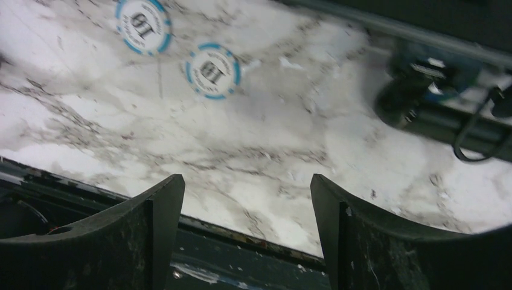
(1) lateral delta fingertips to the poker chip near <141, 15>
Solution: 76 mm to the left
